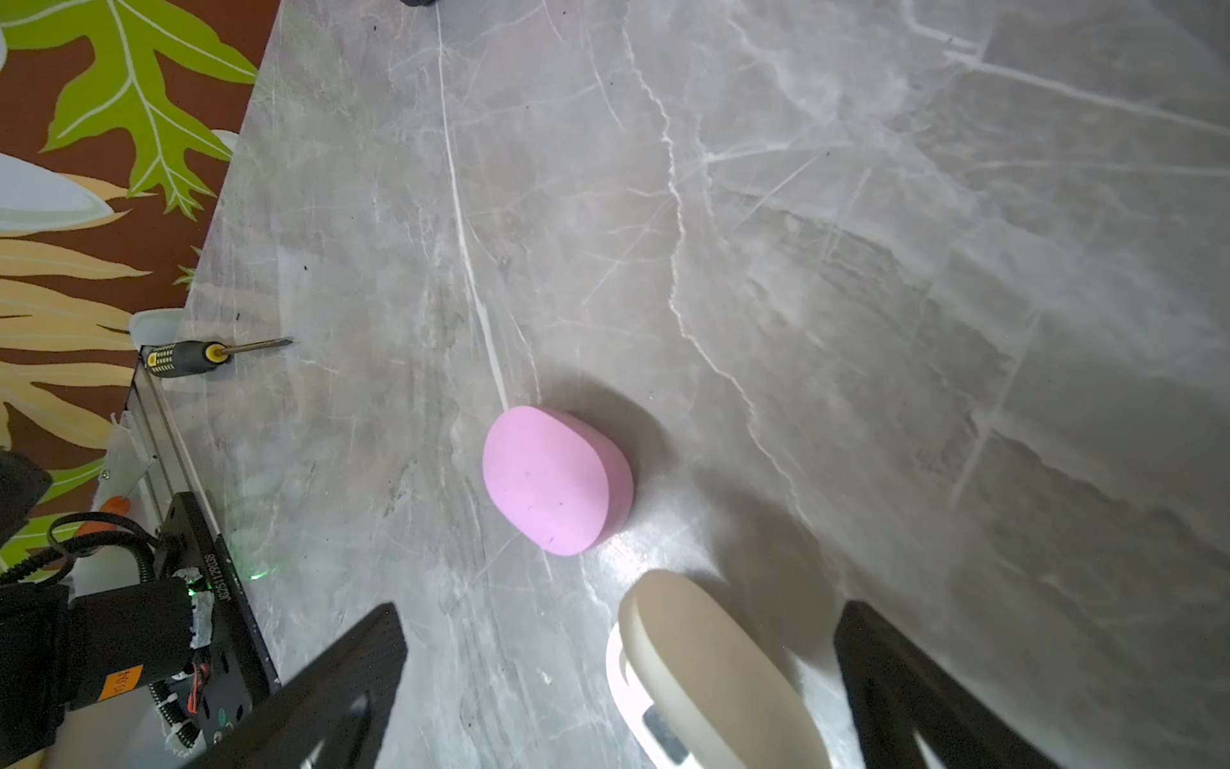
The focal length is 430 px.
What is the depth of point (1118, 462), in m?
0.101
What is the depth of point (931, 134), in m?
0.124
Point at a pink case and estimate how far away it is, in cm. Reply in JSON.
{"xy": [557, 473], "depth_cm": 14.7}
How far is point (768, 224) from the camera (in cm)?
14.5
